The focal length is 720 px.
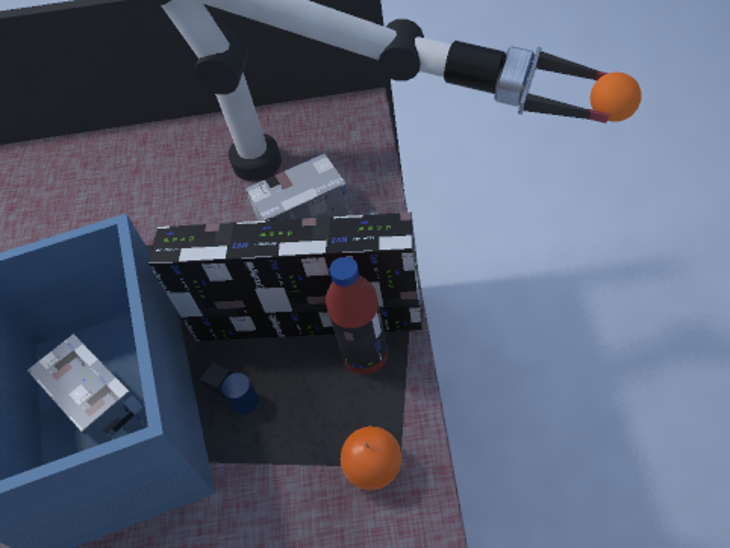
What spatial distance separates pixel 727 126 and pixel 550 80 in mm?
517

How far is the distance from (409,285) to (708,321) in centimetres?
104.2

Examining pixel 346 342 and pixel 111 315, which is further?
pixel 111 315

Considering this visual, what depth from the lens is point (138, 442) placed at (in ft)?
2.294

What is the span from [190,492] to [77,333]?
30.5cm

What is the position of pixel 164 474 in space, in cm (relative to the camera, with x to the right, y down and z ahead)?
(-20.7, 20.7, 76.4)

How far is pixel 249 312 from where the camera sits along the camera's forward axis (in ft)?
2.956

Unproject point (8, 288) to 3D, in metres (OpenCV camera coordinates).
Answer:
(-0.428, 0.017, 0.894)

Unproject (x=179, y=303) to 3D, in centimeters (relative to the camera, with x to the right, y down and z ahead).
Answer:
(-22.4, 3.5, 88.7)

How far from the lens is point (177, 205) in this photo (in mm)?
1111

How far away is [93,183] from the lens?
116.0 cm

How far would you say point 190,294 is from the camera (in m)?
0.871

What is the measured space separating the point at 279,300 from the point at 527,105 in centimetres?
41.7

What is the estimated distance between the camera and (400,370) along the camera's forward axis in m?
0.898

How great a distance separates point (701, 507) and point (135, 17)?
52.07 inches

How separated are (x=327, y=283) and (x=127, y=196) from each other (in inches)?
17.86

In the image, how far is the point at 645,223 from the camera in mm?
1767

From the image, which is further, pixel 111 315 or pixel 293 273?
pixel 111 315

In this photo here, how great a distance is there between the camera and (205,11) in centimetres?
91.7

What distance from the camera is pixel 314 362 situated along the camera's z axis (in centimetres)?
92.0
